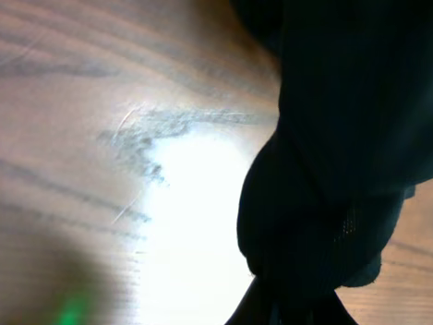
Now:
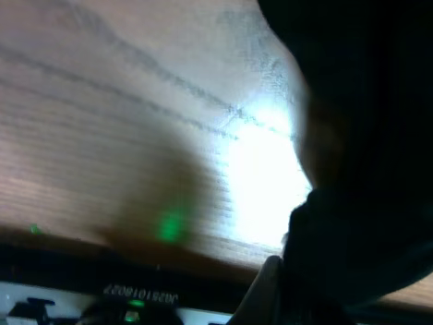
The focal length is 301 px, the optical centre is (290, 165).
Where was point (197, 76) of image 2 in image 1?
[80, 184]
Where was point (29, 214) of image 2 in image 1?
out of view
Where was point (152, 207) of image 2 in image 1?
[40, 310]
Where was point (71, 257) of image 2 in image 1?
out of view
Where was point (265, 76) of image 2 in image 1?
[147, 179]
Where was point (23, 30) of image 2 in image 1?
out of view
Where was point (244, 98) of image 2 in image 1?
[129, 199]
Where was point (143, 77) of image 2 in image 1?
[23, 189]
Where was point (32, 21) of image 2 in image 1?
out of view
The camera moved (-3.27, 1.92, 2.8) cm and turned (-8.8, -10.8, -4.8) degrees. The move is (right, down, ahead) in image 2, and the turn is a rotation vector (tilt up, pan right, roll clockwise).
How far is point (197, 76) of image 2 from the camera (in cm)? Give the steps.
Same point in image 1: (80, 184)
Lens distortion: small
Corrected for the turn = (80, 184) rotated by (8.8, 10.8, 4.8) degrees = (155, 124)
Parallax in y = 124 − 76 = 48 px
Pixels from centre = 124 − 165 = -41 px
Depth = (focal length × move down − pixels from centre × move ahead) / parallax = (301 × 1.92 − (-41) × 2.8) / 48 = (577.92 − (-114.8)) / 48 = 692.72 / 48 = 14.4 cm
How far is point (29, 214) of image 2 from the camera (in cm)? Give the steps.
Same point in image 1: out of view, so can't triangulate
Estimated depth ≈ 18.3 cm
